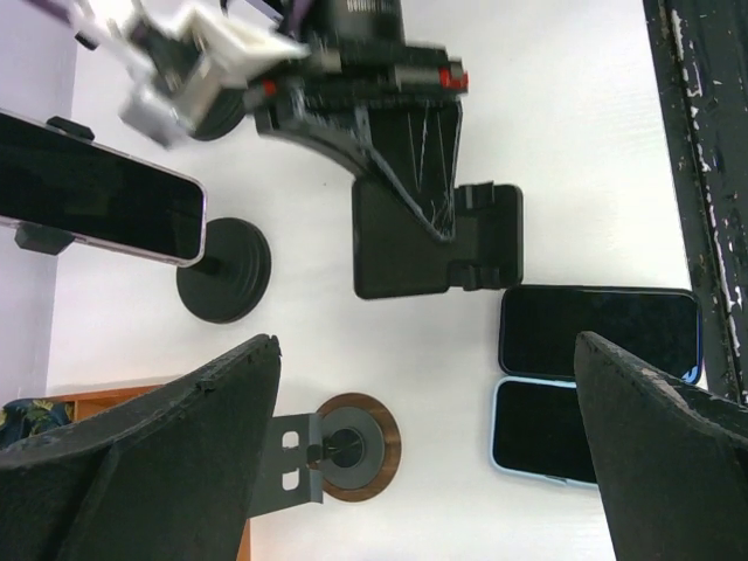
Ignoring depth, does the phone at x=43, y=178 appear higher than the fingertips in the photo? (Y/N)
Y
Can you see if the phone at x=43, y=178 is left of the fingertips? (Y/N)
Y
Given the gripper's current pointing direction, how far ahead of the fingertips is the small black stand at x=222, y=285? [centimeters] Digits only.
24.5
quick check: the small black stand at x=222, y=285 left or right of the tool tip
left
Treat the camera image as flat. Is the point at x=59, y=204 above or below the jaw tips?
above
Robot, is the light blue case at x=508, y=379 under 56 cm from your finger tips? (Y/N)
Y
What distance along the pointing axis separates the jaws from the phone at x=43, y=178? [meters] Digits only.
0.180
